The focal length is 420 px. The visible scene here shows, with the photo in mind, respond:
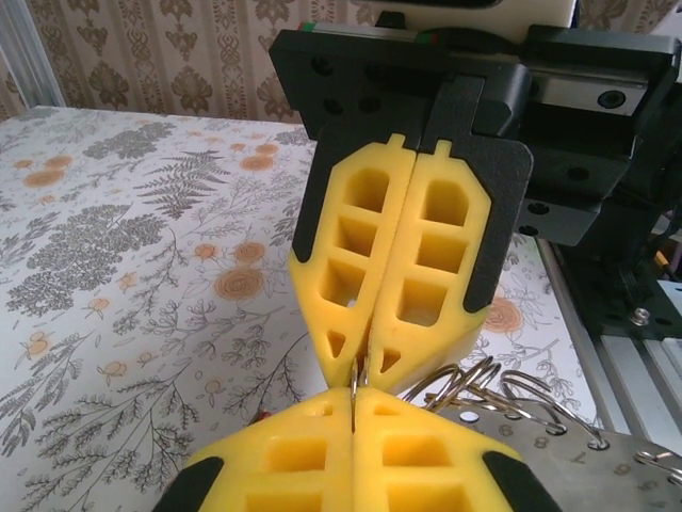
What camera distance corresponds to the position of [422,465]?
7.4 cm

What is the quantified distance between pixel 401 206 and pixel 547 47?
55 millimetres

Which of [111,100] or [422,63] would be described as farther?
[111,100]

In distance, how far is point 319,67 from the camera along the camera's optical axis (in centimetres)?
11.9

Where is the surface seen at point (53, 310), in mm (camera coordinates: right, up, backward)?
(-218, -41, -308)

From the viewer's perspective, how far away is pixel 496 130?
0.098 meters

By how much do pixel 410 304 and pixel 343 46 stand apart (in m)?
0.072

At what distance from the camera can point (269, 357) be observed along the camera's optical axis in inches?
11.05

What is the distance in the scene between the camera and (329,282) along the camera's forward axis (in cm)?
11.2

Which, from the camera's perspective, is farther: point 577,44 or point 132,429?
point 132,429

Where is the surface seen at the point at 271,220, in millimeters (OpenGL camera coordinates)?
(-73, 36, -411)

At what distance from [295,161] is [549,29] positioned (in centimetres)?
42.8

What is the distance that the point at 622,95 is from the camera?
104mm

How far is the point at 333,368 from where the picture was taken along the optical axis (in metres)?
0.101

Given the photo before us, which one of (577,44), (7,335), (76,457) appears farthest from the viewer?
(7,335)

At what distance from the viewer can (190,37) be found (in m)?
0.609

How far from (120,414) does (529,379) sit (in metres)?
0.252

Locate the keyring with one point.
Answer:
(359,376)
